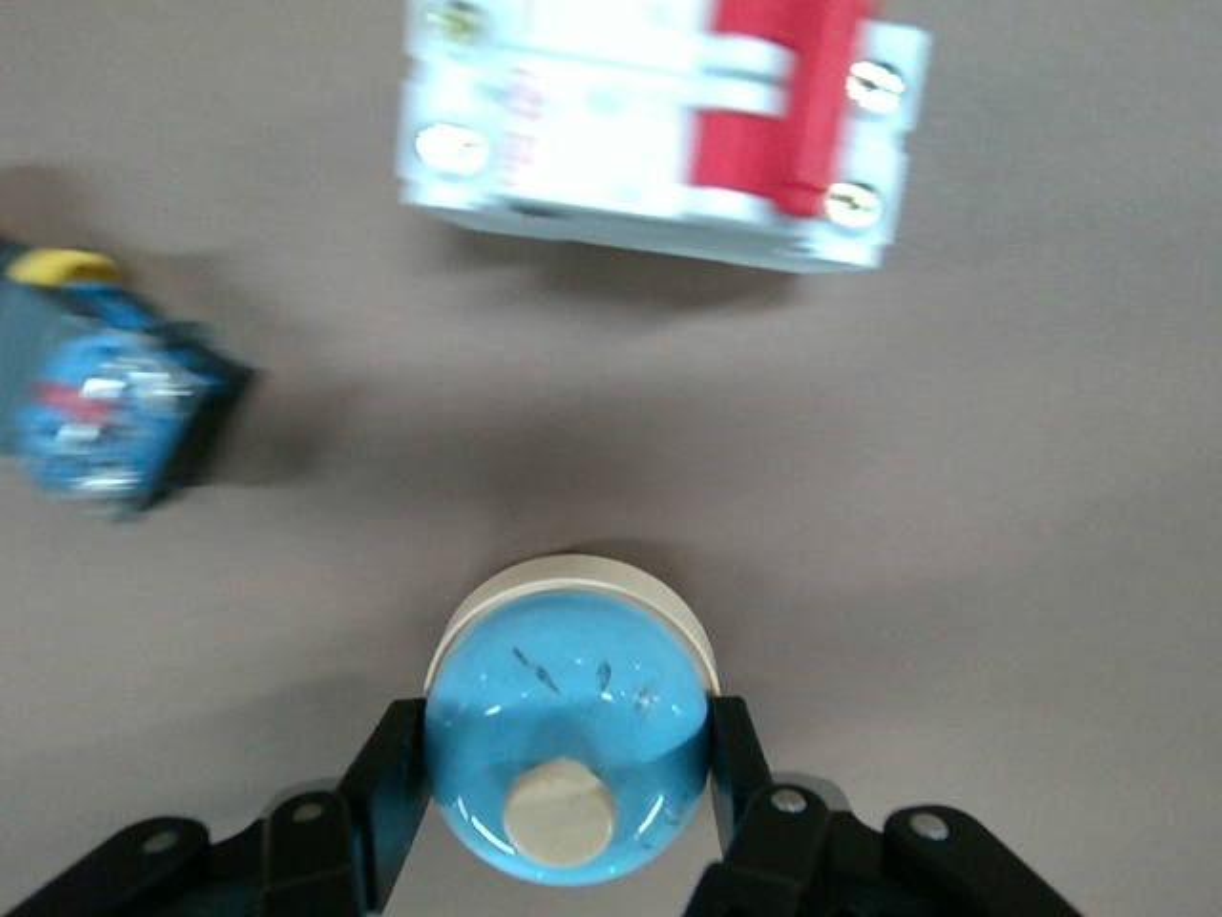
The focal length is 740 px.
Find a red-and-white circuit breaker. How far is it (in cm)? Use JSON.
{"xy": [732, 132], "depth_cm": 9.0}
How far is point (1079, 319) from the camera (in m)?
0.16
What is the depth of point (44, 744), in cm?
18.1
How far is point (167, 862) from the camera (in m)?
0.10
